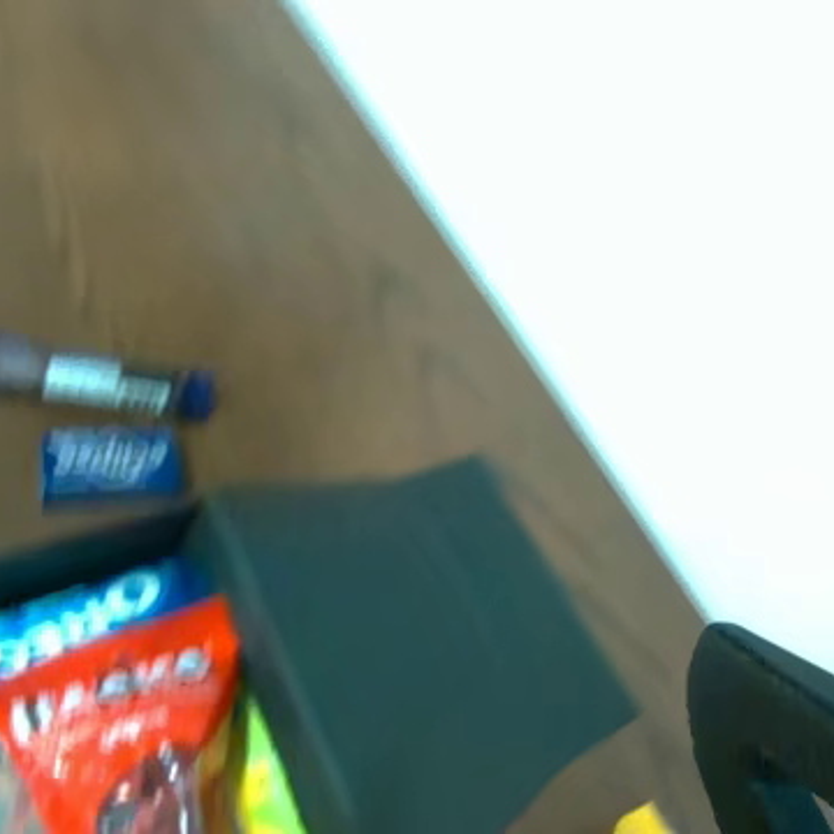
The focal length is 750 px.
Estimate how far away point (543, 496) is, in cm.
55.5
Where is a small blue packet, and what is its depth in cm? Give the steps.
Pixel: (112, 462)
Edges: (42, 467), (178, 456)
Span in pixels = √((178 − 42)² + (467 − 456)²) = 136 px
Actual span ≈ 7.6 cm
Distance = focal length × actual span ÷ span in pixels = 750 × 7.6 ÷ 136 = 41.9 cm
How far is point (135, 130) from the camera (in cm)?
63.7
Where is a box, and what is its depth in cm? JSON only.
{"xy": [436, 686], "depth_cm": 40.3}
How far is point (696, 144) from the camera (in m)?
0.533
